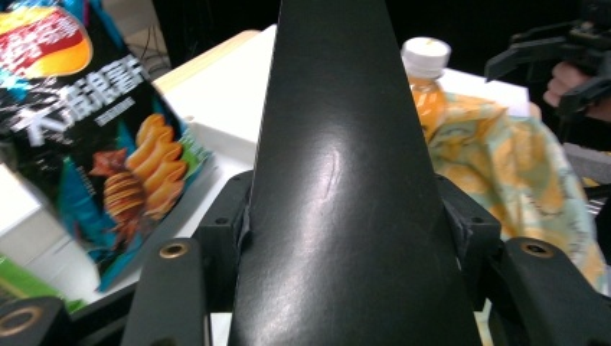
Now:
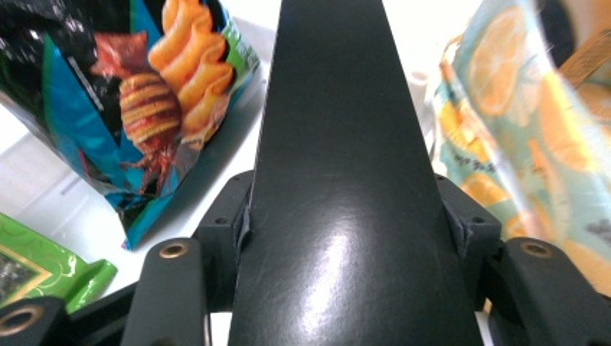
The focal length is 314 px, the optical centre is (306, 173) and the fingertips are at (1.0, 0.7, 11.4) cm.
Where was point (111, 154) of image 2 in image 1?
[96, 223]
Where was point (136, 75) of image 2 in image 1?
[117, 174]
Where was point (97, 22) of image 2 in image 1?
[97, 145]
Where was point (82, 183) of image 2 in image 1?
[70, 246]
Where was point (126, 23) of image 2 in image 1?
[114, 144]
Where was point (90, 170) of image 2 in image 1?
[80, 233]
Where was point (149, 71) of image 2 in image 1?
[126, 170]
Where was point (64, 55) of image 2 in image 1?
[76, 165]
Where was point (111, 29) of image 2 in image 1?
[105, 148]
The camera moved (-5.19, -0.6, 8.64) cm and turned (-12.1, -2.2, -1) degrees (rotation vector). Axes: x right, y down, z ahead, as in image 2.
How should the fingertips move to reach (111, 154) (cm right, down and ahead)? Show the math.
Same point in image 1: (96, 223)
Lens distortion: small
With the camera's turn undone = (96, 223) rotated by (12.1, 2.2, 1) degrees = (115, 152)
Parallax in x = 115 - 111 = 4 px, too small to triangulate
Depth ~ 14.2 cm
Right of the camera = (x - centre x) * depth / focal length = (111 - 306) * 14.2 / 314 = -8.8 cm
Down from the camera = (y - centre y) * depth / focal length = (154 - 173) * 14.2 / 314 = -0.9 cm
From the fingertips = (right, down, depth) - fingertips = (-8.8, -0.9, 14.2) - (1.0, 0.7, 11.4) = (-9.8, -1.6, 2.8) cm
Between the fingers? no
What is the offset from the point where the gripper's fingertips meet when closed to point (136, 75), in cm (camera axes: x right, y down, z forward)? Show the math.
Same point in image 1: (117, 174)
Lens distortion: small
With the camera's turn undone = (117, 174) rotated by (12.1, 2.2, 1) degrees = (130, 104)
Parallax in y = 104 - 75 = 29 px
Pixels from centre = 104 - 173 = -69 px
Depth = (focal length * move down - pixels from centre * move ahead) / parallax = (314 * (-0.6) - (-69) * 8.64) / 29 = (-188.4 - (-596.16)) / 29 = 407.76 / 29 = 14.1 cm
Right of the camera = (x - centre x) * depth / focal length = (136 - 306) * 14.1 / 314 = -7.6 cm
Down from the camera = (y - centre y) * depth / focal length = (75 - 173) * 14.1 / 314 = -4.4 cm
From the fingertips = (right, down, depth) - fingertips = (-7.6, -4.4, 14.1) - (1.0, 0.7, 11.4) = (-8.6, -5.1, 2.7) cm
Between the fingers? no
